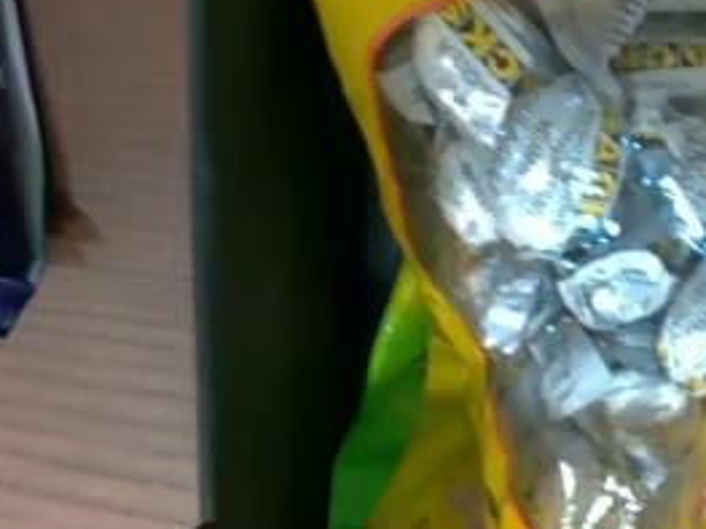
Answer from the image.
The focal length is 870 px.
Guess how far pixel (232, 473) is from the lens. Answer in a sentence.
In this image, the depth of pixel (232, 473) is roughly 12.9 centimetres.
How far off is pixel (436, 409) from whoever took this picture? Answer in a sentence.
The estimated depth of pixel (436, 409) from the camera is 15.7 centimetres.
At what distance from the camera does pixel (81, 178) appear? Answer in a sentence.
The z-distance from the camera to pixel (81, 178) is 21.5 centimetres.
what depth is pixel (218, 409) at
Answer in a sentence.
Looking through the camera, pixel (218, 409) is about 12.5 centimetres away.
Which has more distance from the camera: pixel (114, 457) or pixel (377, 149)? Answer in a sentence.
Seen from the camera, of pixel (377, 149) and pixel (114, 457) the further one is pixel (114, 457).
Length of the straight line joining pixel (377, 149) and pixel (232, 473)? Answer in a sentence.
Pixel (232, 473) lies at a distance from pixel (377, 149) of about 5.0 centimetres.
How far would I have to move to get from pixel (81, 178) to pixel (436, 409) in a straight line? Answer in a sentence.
distance from pixel (81, 178) to pixel (436, 409) is roughly 10.5 centimetres
